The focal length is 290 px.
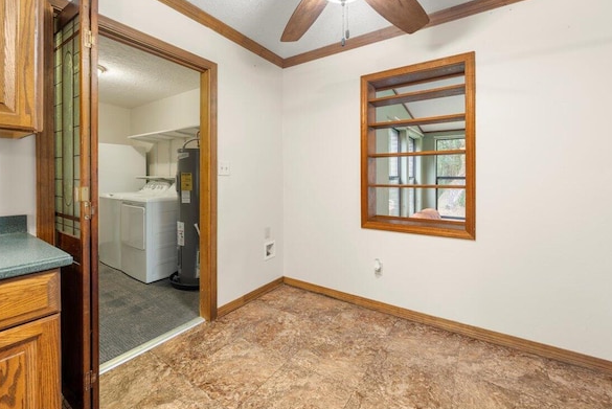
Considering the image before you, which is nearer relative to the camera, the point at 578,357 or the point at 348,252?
the point at 578,357

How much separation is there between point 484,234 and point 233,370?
1899 mm

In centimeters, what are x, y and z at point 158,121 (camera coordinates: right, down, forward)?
(-219, -122, 432)

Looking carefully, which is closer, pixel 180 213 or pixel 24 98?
pixel 24 98

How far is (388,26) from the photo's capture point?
2.33 meters

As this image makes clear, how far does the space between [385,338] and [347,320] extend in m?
0.35

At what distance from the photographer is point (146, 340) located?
6.68ft

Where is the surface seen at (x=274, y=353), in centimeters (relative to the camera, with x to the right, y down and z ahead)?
(-21, 97, 189)

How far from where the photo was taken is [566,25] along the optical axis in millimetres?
1777

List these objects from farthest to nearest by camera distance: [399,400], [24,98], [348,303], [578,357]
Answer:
[348,303]
[578,357]
[399,400]
[24,98]

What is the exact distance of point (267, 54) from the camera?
2.77 m

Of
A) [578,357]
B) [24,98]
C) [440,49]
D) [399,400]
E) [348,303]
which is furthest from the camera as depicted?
[348,303]

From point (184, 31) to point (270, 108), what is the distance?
99 centimetres

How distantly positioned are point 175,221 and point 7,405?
252 centimetres

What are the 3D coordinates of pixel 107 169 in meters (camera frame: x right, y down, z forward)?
(-2.78, -0.48, 4.08)

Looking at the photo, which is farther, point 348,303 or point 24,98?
point 348,303

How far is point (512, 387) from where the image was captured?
1.58 meters

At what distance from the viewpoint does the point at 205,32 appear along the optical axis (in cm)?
222

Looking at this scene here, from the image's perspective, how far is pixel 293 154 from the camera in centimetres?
300

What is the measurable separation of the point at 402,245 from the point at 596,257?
1.16 metres

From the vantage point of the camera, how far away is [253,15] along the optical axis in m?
2.17

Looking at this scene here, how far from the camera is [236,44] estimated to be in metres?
2.48

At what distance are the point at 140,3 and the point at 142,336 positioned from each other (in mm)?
2222
